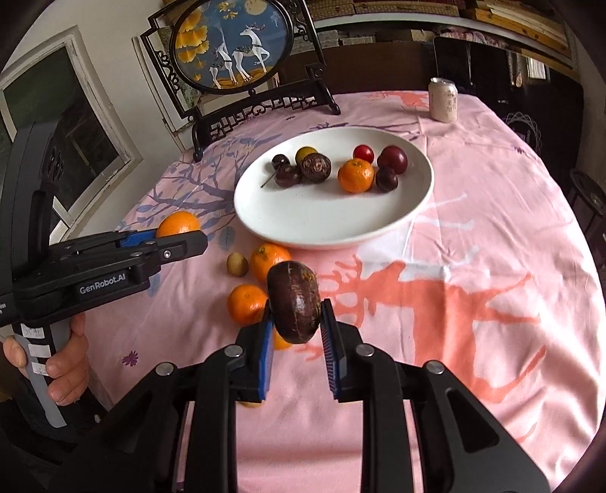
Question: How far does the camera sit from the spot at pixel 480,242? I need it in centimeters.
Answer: 18.9 cm

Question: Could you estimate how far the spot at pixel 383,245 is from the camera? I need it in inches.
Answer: 8.9 in

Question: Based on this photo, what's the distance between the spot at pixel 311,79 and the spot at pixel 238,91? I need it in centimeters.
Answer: 18.8 cm

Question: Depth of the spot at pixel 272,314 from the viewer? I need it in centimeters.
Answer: 10.3 cm

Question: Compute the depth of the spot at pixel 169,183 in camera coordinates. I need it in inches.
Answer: 20.0 in

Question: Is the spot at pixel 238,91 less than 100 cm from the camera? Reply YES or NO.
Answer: YES

